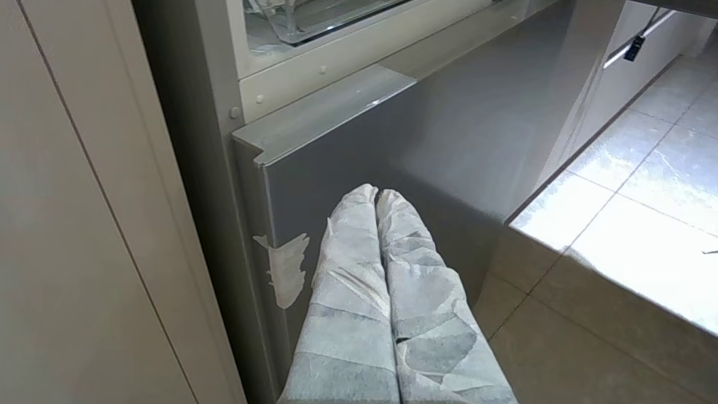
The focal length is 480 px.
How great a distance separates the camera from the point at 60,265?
0.404 meters

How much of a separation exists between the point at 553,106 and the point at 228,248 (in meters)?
0.735

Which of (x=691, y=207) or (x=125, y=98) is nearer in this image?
(x=125, y=98)

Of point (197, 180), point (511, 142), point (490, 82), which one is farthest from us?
point (511, 142)

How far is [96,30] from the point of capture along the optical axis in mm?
342

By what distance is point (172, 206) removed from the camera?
0.468 m

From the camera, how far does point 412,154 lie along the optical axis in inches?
23.42

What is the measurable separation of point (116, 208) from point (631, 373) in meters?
1.134

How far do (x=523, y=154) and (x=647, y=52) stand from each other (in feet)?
2.916

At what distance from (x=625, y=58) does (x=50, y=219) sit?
4.897 feet

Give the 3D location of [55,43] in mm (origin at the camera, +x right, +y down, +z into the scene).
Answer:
(-212, -111, 325)

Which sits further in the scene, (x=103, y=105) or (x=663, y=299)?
(x=663, y=299)

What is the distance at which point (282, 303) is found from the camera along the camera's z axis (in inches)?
20.70

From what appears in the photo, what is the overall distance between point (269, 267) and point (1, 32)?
0.302 meters

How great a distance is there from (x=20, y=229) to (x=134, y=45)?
0.569 ft

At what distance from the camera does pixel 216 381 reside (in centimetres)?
67.4

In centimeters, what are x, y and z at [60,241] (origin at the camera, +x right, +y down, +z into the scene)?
(-25.9, 3.4, 39.4)

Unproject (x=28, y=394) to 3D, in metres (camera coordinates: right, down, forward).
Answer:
(-0.332, 0.193, 0.443)

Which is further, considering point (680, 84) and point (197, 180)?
point (680, 84)

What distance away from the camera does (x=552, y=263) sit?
130.0 centimetres

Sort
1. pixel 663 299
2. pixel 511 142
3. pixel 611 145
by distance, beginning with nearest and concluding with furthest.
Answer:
pixel 511 142
pixel 663 299
pixel 611 145

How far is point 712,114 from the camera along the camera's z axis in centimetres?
190.0

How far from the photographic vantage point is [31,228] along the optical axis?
37.1 cm
